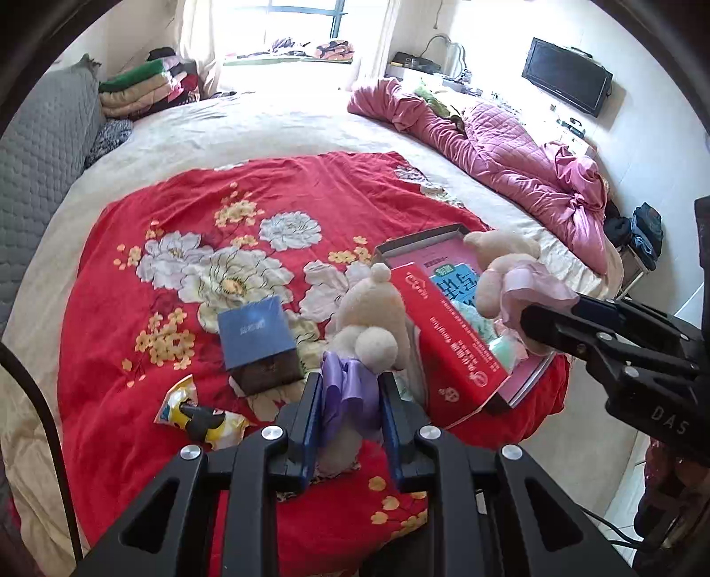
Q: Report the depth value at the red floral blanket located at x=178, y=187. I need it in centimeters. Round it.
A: 47cm
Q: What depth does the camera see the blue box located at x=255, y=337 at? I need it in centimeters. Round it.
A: 26cm
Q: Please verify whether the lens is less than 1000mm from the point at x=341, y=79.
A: no
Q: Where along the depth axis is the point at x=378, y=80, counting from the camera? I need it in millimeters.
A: 868mm
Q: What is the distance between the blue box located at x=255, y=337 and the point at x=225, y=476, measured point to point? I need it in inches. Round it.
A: 8in
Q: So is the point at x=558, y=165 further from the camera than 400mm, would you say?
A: yes
